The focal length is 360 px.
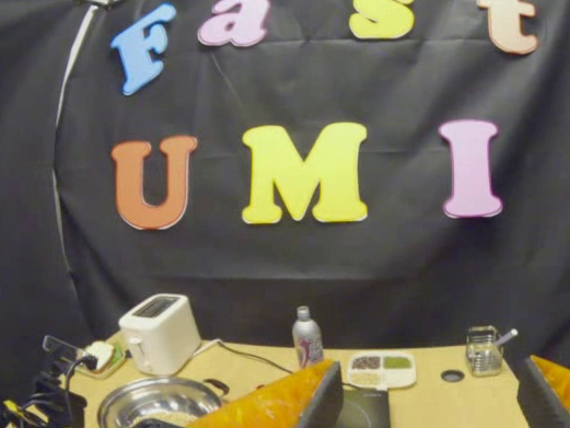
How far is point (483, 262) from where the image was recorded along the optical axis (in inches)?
32.30

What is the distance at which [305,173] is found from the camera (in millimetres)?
937

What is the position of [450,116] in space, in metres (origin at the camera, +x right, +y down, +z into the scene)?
(0.419, -0.304, 0.827)

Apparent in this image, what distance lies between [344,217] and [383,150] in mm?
224

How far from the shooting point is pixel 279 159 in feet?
3.13

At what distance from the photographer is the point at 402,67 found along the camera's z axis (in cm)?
86.2

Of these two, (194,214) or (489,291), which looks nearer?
(489,291)

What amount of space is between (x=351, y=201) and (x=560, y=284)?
25.30 inches

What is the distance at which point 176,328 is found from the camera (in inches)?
33.25

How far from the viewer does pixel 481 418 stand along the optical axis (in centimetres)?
46.7

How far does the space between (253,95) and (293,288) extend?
24.49 inches

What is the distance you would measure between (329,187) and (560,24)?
2.957ft

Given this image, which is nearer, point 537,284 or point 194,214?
point 537,284

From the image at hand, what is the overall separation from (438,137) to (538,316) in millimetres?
654

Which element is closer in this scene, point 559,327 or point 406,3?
point 559,327

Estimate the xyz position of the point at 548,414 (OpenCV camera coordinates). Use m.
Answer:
(0.080, 0.079, 0.074)

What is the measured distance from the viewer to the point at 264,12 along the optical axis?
97.4 cm

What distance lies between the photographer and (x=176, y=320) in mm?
855

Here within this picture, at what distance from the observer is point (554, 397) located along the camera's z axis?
7.7 centimetres

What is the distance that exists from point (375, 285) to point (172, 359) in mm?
590

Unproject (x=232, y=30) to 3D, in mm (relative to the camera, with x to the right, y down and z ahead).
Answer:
(-235, -657, 1002)
